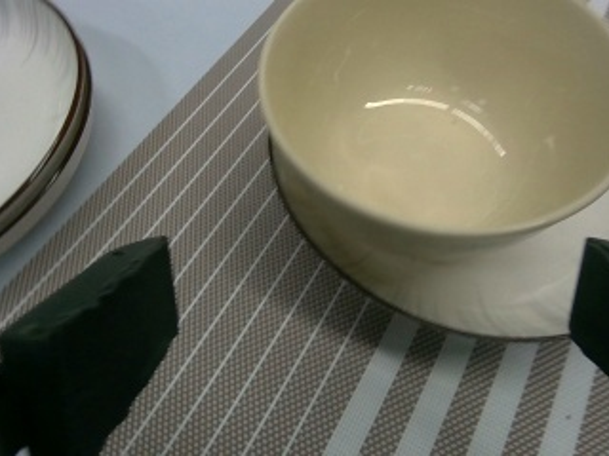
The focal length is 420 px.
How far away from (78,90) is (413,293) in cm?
16.5

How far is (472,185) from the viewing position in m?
0.185

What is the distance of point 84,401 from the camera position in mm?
63

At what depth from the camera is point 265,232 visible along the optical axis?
19.0 cm

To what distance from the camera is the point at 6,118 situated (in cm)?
21.4

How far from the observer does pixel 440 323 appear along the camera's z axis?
0.442 ft

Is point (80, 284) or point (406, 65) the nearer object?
point (80, 284)

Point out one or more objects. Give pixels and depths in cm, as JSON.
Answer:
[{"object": "brown-and-white striped placemat", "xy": [246, 314], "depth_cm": 17.4}, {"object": "cream bowl", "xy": [450, 122], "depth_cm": 19.5}]

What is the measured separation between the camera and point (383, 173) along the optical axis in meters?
0.192

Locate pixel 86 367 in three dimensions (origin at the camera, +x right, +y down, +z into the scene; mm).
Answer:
(-32, 21, 64)

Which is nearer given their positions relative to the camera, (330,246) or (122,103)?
(330,246)

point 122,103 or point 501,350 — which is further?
point 122,103

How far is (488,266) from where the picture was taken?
16.7 centimetres

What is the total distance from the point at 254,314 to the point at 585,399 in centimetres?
13.3

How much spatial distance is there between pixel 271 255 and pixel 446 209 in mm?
81

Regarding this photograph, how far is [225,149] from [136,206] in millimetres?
51

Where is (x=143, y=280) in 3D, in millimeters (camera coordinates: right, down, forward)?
(-29, 9, 76)

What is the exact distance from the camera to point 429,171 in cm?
19.2
